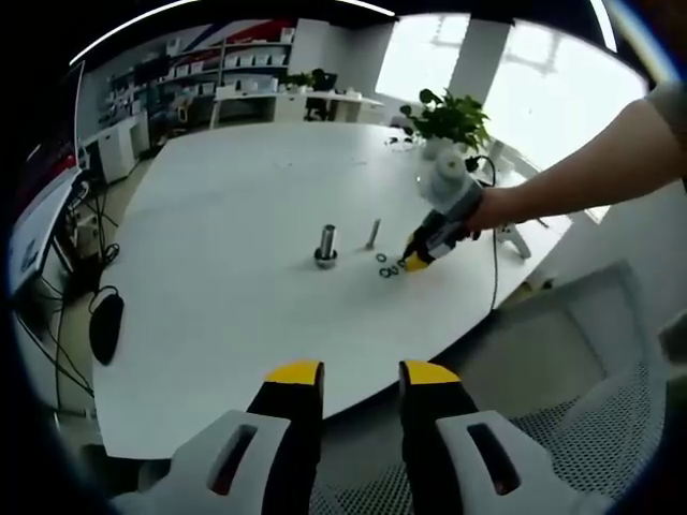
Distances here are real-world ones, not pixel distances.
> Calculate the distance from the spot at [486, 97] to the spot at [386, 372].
The distance is about 2.966 metres.
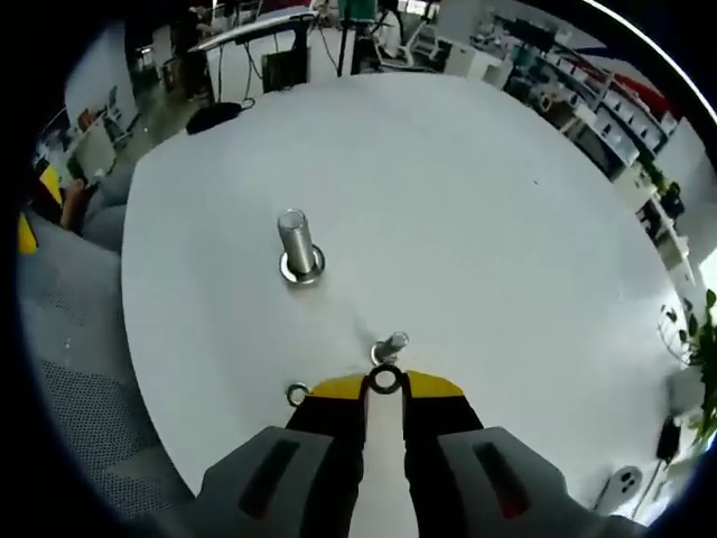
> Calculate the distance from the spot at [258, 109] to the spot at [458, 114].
The distance is about 0.402 metres.
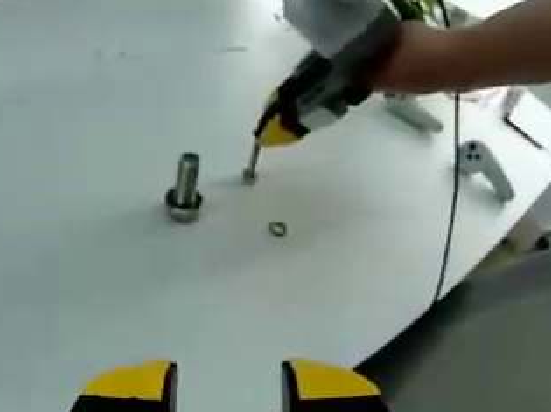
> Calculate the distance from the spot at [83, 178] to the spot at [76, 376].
The distance is about 0.209 metres.
